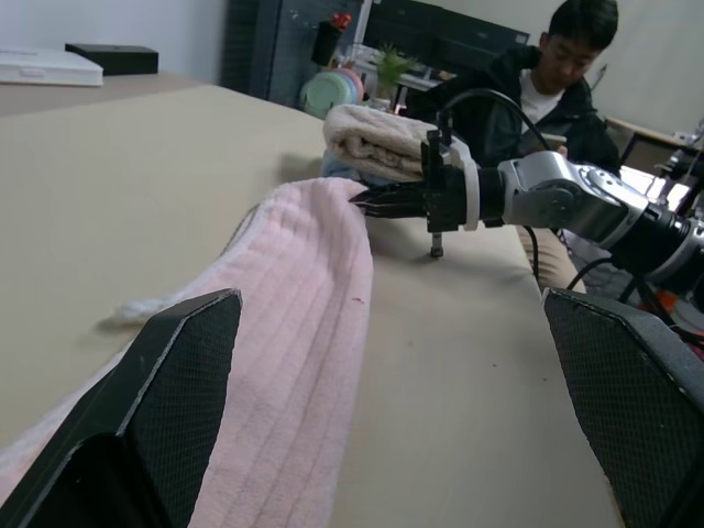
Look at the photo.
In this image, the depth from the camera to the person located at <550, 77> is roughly 1.187 m.
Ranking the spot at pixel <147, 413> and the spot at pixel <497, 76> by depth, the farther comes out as the spot at pixel <497, 76>.
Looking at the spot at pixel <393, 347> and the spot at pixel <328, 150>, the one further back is the spot at pixel <328, 150>.
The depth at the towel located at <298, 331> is 0.266 m.
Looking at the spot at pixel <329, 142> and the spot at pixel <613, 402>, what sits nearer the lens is the spot at pixel <613, 402>.
